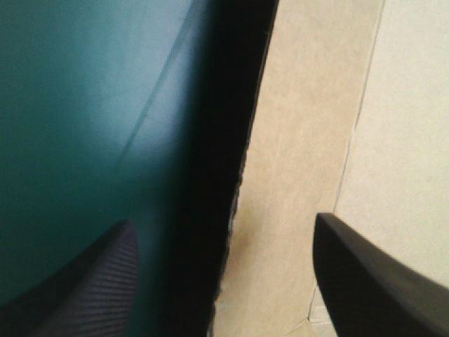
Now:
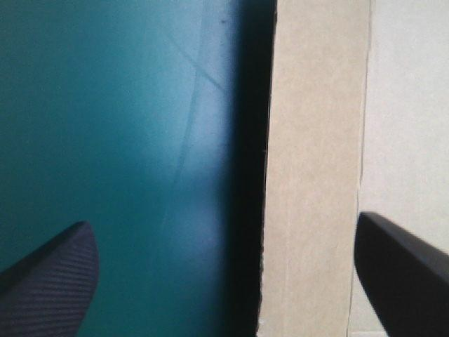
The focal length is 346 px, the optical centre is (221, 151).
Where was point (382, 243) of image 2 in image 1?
on the gripper
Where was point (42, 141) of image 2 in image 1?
out of view
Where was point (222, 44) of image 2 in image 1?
out of view
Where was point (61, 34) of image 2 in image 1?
out of view
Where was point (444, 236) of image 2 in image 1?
[446, 192]
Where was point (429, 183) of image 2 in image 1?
[446, 129]
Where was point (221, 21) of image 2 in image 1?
out of view
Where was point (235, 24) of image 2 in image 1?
out of view
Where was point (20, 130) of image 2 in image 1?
out of view
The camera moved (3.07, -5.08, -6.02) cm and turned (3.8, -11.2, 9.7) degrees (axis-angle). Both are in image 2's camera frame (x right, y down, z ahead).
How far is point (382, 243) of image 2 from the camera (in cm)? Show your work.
In image 1: it moves with the camera, so can't triangulate
Depth by eye ≈ 10.2 cm
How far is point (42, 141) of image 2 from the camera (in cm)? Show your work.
In image 1: out of view, so can't triangulate
Depth by eye ≈ 20.0 cm
